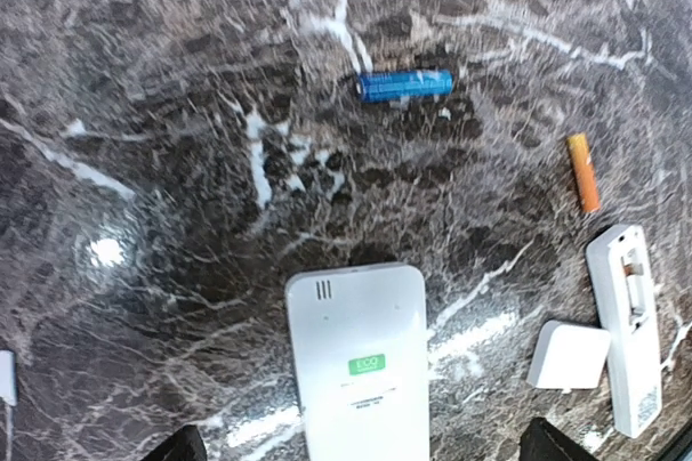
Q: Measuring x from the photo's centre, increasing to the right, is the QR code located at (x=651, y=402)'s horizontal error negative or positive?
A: Positive
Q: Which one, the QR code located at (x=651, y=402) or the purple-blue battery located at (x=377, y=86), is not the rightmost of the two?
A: The purple-blue battery
